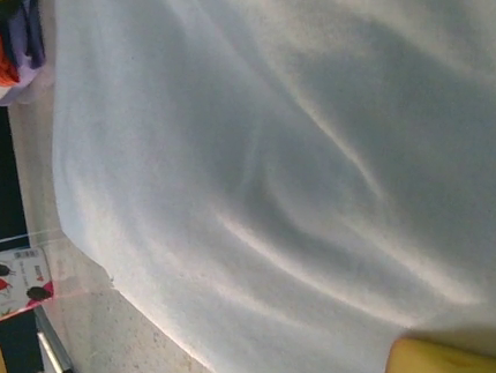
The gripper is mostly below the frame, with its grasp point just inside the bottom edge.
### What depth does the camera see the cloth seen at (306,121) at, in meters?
0.120 m

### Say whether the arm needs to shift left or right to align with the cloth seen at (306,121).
right

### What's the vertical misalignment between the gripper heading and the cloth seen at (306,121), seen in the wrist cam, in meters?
up 0.037 m

